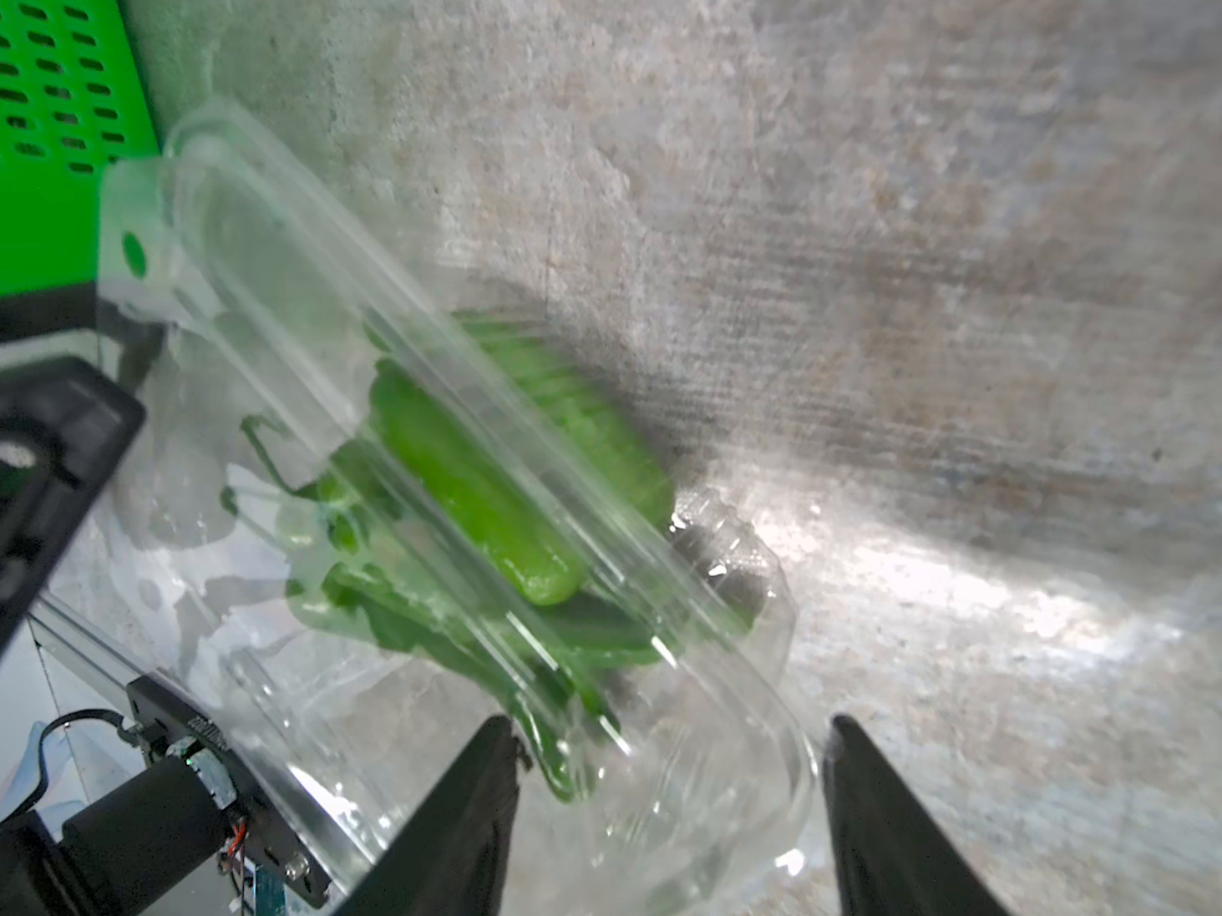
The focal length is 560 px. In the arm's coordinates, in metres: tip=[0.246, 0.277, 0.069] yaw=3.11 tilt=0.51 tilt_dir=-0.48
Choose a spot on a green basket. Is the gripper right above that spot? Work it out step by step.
Green basket: at (27, 88)
Where the gripper would land: (786, 580)
Offset right in the image ≈ -0.241 m
Offset up in the image ≈ 0.126 m
Image right, in the arm's axes = (cos(yaw), sin(yaw)) = (cos(3.11), sin(3.11)) = (-1.000, 0.032)
Image up, in the arm's axes = (-sin(yaw), cos(yaw)) = (-0.032, -1.000)
Move = offset right × image right + offset up × image up = -0.241 × (-1.000, 0.032) + 0.126 × (-0.032, -1.000) = (0.237, -0.134) m
Target = tip + move = (0.246, 0.277) + (0.237, -0.134) = (0.483, 0.143) m
Distance to move = √(0.237² + (-0.134)²) = 0.272 m
Lined up (within 0.02 m)? 0.272 ≥ 0.02, so no
